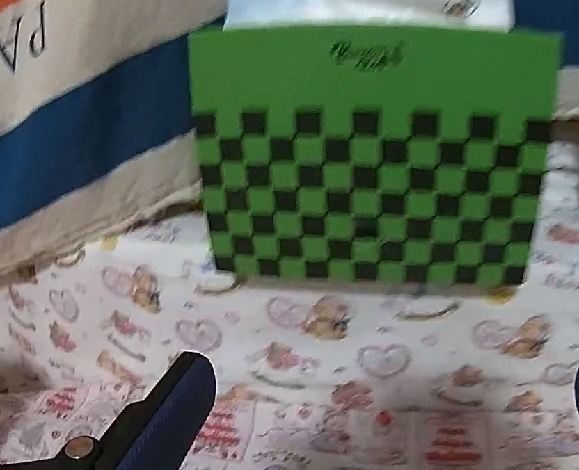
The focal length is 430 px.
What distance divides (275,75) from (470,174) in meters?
0.103

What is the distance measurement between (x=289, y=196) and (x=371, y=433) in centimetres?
18.7

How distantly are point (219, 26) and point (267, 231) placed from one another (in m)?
0.140

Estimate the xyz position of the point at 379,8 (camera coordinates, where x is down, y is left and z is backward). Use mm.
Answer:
(-114, -40, -189)

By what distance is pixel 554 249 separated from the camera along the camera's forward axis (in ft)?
0.766

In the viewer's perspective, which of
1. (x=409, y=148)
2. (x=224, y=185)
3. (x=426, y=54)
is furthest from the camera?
(x=224, y=185)

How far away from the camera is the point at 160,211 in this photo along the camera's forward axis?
0.307m

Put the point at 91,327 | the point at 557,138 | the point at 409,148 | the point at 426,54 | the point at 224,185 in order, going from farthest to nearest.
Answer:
the point at 91,327 → the point at 557,138 → the point at 224,185 → the point at 409,148 → the point at 426,54

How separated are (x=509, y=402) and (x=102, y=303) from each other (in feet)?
1.069

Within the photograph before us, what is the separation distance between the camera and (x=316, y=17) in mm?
199

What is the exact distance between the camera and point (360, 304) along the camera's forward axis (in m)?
0.261

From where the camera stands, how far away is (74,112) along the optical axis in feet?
0.783

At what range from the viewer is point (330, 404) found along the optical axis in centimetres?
30.9

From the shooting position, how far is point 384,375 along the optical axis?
0.284 metres

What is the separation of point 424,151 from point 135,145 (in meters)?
0.187

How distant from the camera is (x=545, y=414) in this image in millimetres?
262

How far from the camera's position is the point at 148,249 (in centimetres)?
28.7

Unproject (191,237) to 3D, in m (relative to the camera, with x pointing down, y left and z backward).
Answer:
(0.002, 0.068, -0.289)

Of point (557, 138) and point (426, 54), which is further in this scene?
point (557, 138)

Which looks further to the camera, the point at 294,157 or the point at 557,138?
the point at 557,138

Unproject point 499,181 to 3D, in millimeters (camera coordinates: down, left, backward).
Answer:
(-26, -98, -183)

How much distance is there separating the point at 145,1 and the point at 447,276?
0.779 feet

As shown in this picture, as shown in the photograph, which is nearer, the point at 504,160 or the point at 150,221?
the point at 504,160
